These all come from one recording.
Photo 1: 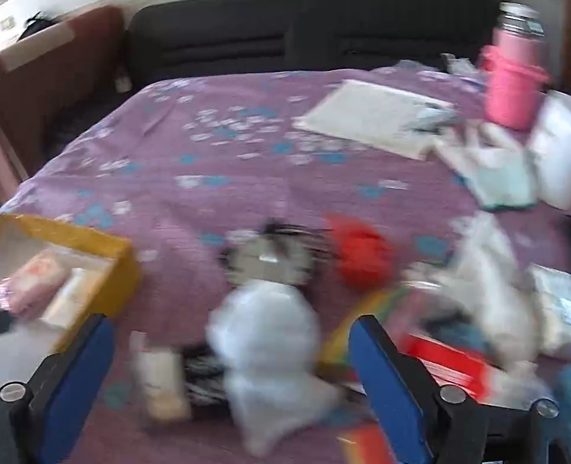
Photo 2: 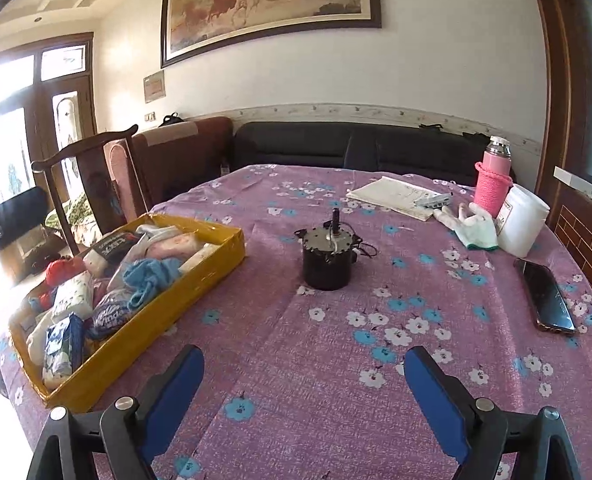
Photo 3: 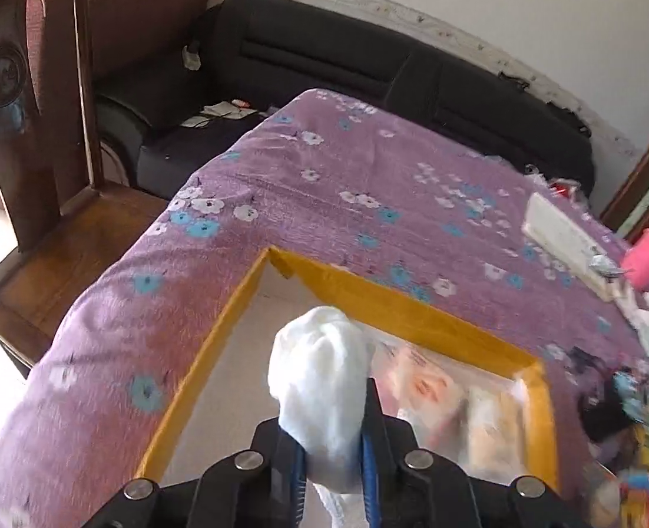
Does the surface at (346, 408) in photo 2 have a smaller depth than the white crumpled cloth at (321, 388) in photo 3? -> nope
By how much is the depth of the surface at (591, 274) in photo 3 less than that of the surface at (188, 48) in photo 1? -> 0.987 m
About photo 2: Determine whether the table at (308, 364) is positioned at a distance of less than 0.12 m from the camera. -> nope
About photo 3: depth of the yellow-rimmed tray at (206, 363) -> 0.186 m
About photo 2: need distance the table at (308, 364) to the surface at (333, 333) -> 0.044 m
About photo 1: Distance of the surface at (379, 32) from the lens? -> 1.281 m
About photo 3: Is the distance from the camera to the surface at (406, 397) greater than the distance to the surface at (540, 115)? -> nope
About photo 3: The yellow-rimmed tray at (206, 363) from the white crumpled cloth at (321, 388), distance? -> 0.114 m
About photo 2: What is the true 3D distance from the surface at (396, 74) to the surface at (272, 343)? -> 1.820 m
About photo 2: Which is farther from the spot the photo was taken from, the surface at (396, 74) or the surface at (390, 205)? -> the surface at (396, 74)
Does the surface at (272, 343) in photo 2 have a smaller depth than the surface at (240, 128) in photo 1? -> yep
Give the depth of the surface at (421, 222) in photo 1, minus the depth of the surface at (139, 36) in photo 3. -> -0.664 m
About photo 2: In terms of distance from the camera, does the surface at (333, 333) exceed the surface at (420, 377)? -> yep
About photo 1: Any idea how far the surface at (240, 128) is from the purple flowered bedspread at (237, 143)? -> 0.047 m
